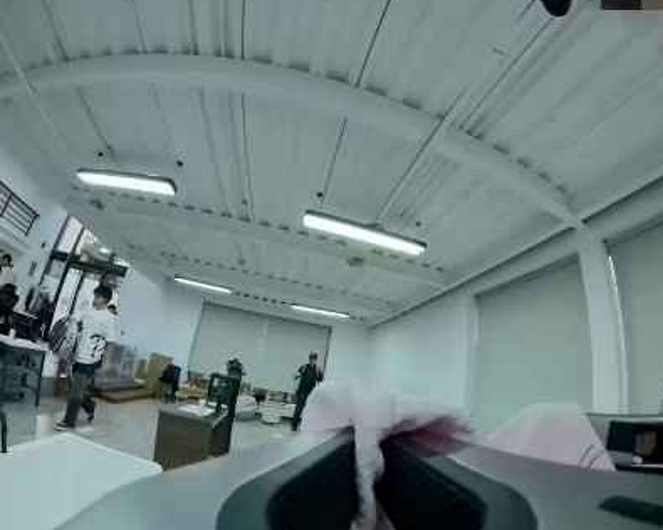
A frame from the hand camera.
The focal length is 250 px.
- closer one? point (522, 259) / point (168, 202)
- It's point (522, 259).
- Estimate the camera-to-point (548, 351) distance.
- 6.0 feet.
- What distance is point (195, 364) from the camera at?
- Depth: 16.0 feet.
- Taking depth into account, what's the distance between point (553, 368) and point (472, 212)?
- About 5.6 feet, straight-line.
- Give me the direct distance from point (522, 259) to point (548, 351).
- Just about 3.5 feet.
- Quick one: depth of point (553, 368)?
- Looks like 5.6 feet.
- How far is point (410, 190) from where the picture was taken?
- That's 7.1 feet.
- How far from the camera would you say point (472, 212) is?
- Approximately 7.2 feet.
